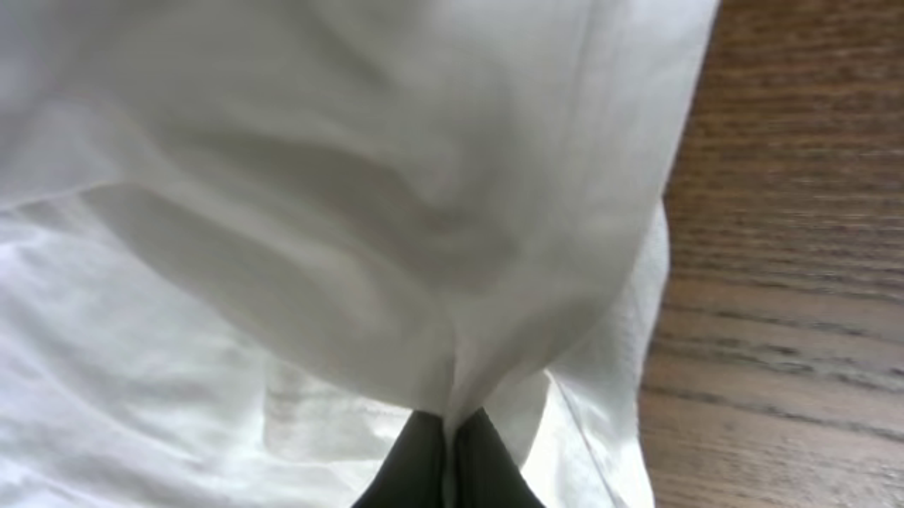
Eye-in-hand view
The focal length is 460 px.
Advance the TCP 3 inches along its approach direction: would it remain short of the white cloth at [372, 167]? (yes/no)
no
Check whether the white cloth at [372, 167] lies right of the TCP. (yes/no)
no
Find how much the white cloth at [372, 167] is above or below the end effector axis, per the wrist camera. Answer in inches.
The white cloth at [372, 167] is 1.7 inches up.
